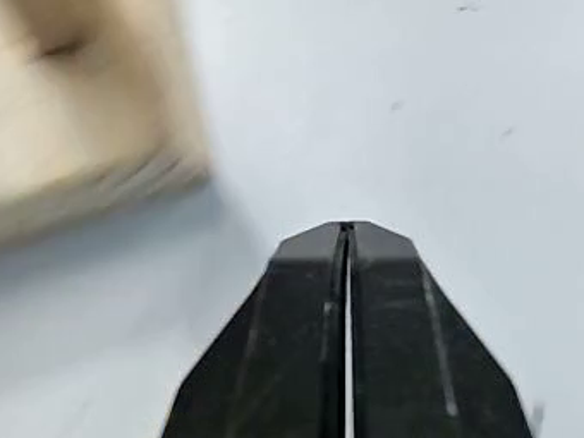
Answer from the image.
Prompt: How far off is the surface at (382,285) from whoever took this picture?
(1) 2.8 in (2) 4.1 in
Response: (1)

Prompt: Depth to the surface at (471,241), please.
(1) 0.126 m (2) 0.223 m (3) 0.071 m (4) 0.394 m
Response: (1)

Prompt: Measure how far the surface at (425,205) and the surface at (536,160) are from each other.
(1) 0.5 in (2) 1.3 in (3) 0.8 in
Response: (2)

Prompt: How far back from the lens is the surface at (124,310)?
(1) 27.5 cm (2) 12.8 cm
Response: (2)

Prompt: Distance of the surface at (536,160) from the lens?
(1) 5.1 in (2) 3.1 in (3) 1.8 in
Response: (1)

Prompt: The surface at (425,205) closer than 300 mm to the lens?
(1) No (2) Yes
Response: (2)

